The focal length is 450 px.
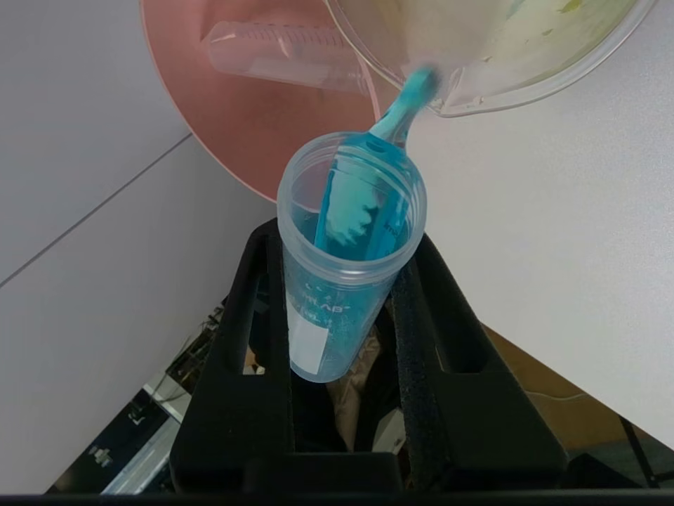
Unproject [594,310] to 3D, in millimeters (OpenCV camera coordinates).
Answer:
(165, 37, 305)

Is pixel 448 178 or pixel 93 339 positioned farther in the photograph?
pixel 93 339

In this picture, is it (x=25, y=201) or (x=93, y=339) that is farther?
(x=93, y=339)

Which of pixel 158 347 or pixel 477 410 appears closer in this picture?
pixel 477 410

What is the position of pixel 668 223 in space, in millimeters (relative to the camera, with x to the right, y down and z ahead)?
(163, -15, 236)

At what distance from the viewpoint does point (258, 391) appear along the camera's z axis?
77mm

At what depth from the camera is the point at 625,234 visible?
0.25 m

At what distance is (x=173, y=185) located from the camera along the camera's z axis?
1.461ft

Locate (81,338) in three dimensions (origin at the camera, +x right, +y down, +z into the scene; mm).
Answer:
(-265, 89, 447)

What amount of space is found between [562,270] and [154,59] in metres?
0.28

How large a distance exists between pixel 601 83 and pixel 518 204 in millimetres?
87

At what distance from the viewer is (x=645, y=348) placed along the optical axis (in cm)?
30.1

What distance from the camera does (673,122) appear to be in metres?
0.20

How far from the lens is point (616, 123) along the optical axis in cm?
21.8

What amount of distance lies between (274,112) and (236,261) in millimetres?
442

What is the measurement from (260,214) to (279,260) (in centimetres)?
57.4

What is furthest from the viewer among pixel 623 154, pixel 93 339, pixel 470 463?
pixel 93 339

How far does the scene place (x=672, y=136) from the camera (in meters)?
0.21

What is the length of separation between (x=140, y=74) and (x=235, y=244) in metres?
0.35

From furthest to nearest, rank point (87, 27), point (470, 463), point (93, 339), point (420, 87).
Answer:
point (93, 339)
point (87, 27)
point (420, 87)
point (470, 463)

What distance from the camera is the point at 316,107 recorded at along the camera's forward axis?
0.945 ft

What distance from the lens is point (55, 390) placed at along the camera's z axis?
456 mm

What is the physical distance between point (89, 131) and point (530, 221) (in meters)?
0.31
